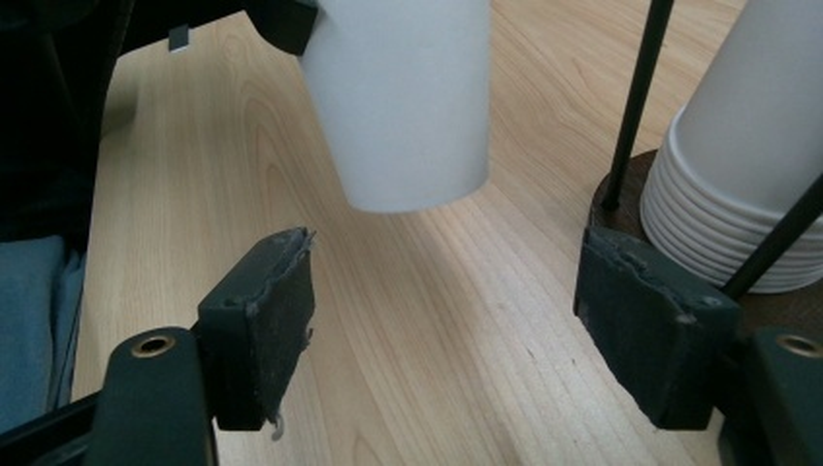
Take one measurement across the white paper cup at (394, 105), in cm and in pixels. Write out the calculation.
Real size ≈ 5.5 cm
Endpoints: (315, 105), (488, 105)
Apparent size = 488 - 315 = 173 px
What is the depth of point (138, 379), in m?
0.056
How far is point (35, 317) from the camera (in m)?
0.221
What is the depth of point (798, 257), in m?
0.146
